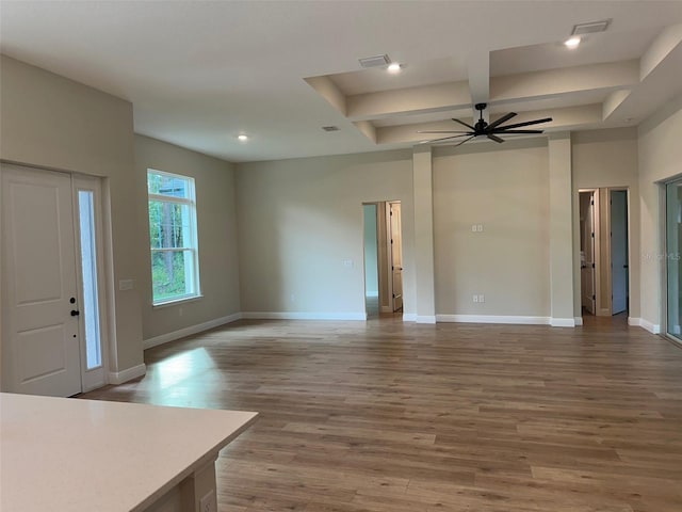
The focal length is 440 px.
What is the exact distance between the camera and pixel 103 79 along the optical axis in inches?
166

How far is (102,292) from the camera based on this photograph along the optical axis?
15.2 feet

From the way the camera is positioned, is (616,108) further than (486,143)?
No

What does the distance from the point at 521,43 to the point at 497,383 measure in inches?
123

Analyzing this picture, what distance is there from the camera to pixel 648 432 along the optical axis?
3154 mm

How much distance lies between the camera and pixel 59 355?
4160 millimetres

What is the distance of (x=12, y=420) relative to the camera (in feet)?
4.51

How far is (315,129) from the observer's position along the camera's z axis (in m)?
6.28

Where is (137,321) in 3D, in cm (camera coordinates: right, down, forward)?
(-231, 75, 498)

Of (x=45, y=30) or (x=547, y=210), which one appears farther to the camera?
(x=547, y=210)

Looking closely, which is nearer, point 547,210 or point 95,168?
point 95,168

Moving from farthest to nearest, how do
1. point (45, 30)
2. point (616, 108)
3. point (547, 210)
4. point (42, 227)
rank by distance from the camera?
point (547, 210)
point (616, 108)
point (42, 227)
point (45, 30)

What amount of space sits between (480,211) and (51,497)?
289 inches

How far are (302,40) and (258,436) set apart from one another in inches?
123

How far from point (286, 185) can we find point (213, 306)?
8.78 feet

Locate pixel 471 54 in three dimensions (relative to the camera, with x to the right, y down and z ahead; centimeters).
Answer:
(118, -182, 396)

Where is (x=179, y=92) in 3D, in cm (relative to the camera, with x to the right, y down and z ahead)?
(-170, -172, 462)

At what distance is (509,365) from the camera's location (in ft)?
16.2

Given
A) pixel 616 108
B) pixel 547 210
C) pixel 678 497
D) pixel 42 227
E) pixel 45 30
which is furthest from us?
pixel 547 210

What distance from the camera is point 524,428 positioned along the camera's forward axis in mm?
3289

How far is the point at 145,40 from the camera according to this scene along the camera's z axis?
3443 millimetres

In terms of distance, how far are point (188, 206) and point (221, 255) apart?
1206mm

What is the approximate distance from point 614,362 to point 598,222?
12.6ft
